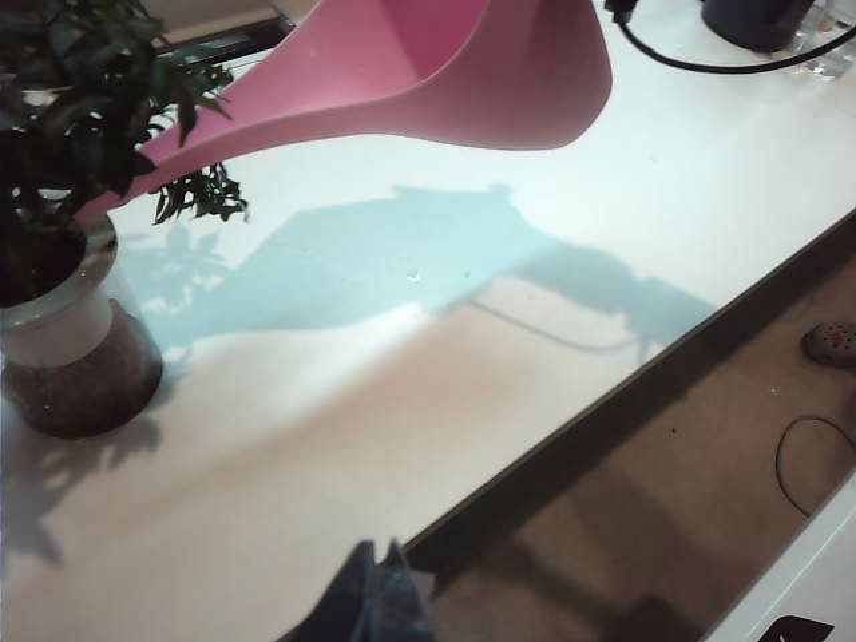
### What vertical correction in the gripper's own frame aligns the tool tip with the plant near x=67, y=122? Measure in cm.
4 centimetres up

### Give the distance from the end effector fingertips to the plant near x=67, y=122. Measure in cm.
Approx. 20 centimetres

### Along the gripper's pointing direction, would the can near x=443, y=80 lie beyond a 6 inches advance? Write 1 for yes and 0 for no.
1

